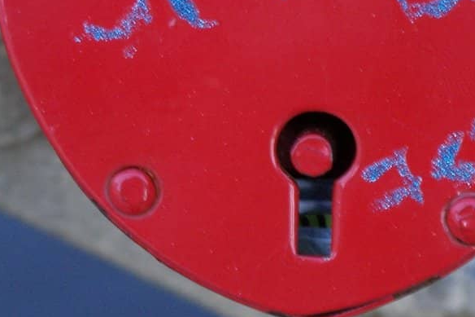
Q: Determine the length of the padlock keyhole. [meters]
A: 0.013 meters
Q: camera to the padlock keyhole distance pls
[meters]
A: 0.187 meters
